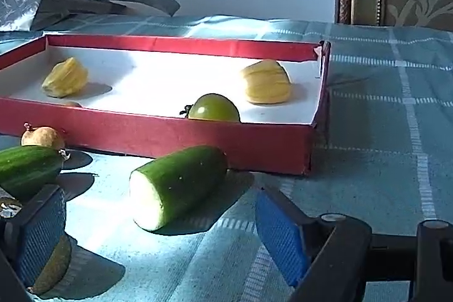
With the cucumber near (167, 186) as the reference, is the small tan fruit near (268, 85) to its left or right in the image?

right

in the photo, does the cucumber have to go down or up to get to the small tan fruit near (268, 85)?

up

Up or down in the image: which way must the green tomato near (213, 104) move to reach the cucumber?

down

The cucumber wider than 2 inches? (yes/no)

no

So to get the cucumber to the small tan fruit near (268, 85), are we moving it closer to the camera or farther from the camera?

farther

